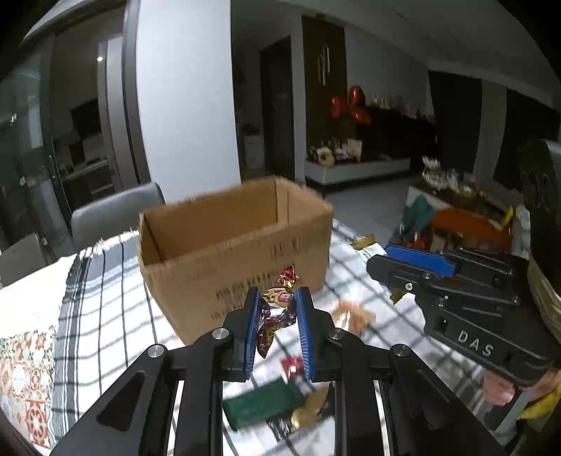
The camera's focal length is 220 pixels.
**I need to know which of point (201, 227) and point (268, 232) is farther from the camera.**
Point (201, 227).

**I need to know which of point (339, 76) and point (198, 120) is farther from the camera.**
Point (339, 76).

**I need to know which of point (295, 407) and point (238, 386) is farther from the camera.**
Point (238, 386).

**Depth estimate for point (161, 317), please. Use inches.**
Roughly 11.7 inches.

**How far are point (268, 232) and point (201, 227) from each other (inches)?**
Roughly 6.3 inches.

